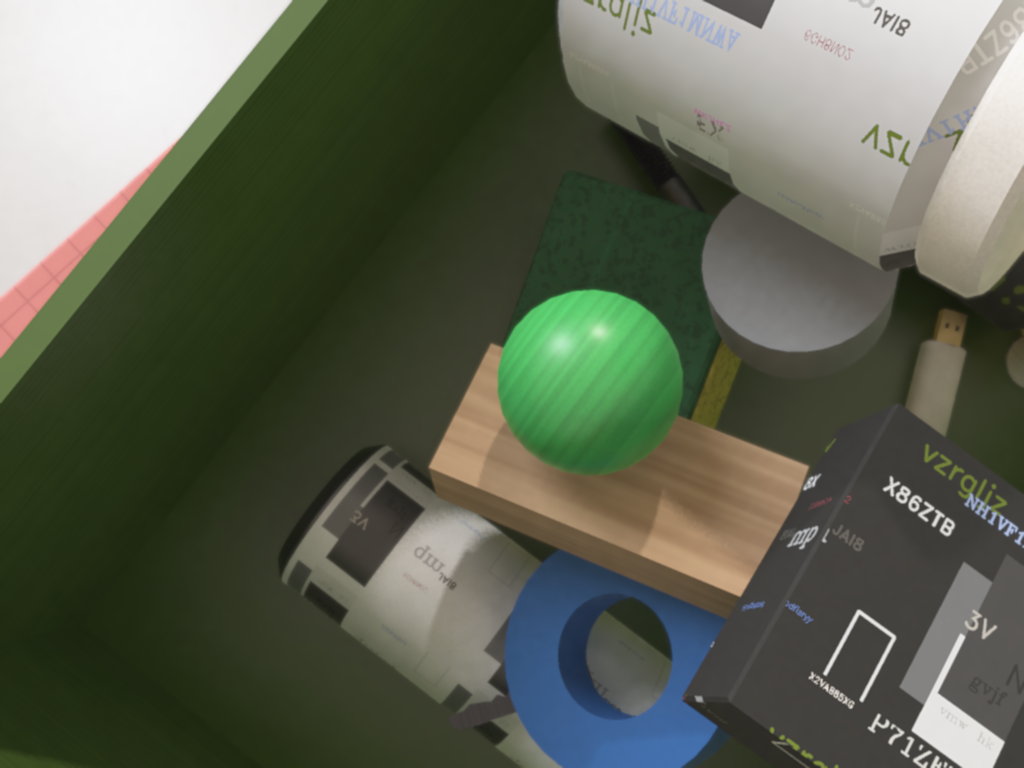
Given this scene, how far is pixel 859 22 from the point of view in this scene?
0.219 metres

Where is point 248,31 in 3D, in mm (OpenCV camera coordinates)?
(-294, -393, 1279)

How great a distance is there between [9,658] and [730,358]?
0.729ft

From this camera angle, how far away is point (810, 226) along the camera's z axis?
258 mm

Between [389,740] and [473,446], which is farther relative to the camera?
[389,740]

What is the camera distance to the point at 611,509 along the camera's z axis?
0.275 metres

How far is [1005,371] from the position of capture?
39.6cm

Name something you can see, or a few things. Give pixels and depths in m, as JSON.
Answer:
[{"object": "can", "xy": [440, 594], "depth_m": 0.334}, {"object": "plug", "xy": [938, 372], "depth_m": 0.384}]

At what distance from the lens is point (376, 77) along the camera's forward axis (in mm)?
290

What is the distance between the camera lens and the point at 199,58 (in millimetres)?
1275

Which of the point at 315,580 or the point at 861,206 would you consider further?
the point at 315,580

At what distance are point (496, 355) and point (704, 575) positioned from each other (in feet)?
0.249

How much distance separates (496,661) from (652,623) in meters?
0.074

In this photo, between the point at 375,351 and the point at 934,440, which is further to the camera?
the point at 375,351

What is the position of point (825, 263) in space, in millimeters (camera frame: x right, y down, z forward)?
(79, -30, 290)

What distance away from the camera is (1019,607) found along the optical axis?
0.814 ft

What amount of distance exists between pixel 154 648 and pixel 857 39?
0.292m

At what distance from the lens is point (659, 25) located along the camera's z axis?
0.243 m
